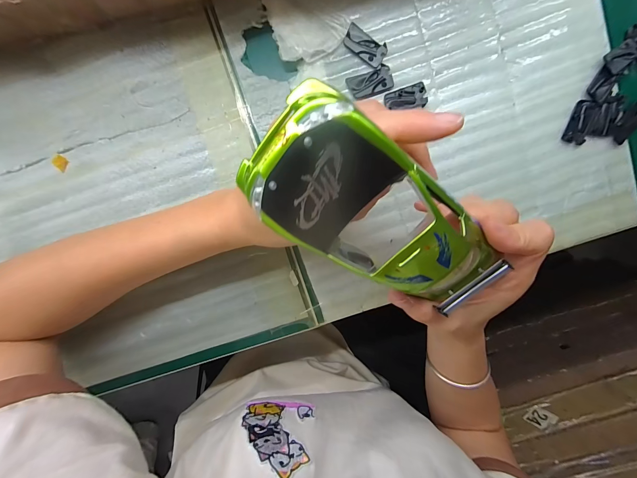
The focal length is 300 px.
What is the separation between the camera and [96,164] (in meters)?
0.24

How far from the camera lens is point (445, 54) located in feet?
0.74

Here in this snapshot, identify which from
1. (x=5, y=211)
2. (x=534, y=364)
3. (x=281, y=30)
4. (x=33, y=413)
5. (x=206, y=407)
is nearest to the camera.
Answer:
(x=33, y=413)

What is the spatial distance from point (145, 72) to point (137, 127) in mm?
41

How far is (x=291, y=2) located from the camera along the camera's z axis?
22.1 centimetres

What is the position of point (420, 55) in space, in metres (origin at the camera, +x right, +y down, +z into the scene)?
(0.078, -0.140, 0.226)

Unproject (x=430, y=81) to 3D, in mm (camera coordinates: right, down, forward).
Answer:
(86, -121, 229)

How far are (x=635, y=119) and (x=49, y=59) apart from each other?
456 mm

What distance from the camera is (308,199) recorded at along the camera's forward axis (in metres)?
0.10

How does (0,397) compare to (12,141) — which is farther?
(12,141)

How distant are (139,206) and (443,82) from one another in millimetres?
263

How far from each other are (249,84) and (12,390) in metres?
0.25

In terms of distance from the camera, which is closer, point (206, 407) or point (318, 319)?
point (318, 319)

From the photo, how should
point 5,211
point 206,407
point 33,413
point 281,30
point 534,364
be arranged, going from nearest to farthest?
point 33,413 < point 281,30 < point 5,211 < point 206,407 < point 534,364

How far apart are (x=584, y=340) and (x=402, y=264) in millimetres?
667

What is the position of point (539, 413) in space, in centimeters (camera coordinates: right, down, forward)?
(32.1, 25.5, 43.0)

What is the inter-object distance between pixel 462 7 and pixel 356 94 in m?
0.10

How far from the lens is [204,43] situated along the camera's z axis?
22.7cm

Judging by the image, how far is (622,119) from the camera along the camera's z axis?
0.23 metres

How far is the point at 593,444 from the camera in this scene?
371 millimetres

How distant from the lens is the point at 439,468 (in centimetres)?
22.9

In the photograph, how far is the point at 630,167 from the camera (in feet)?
0.78

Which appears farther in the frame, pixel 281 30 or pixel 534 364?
pixel 534 364
